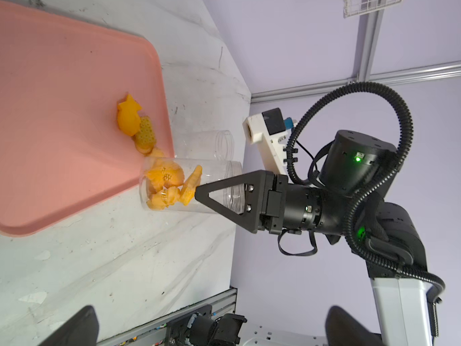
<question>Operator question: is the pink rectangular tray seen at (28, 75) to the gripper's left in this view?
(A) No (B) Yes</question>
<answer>B</answer>
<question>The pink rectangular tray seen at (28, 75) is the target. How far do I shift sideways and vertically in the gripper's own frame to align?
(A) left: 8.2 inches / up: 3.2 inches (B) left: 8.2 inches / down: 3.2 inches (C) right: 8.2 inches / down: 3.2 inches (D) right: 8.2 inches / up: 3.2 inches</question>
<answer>A</answer>
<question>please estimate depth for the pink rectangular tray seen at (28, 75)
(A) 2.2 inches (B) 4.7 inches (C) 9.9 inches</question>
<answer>C</answer>
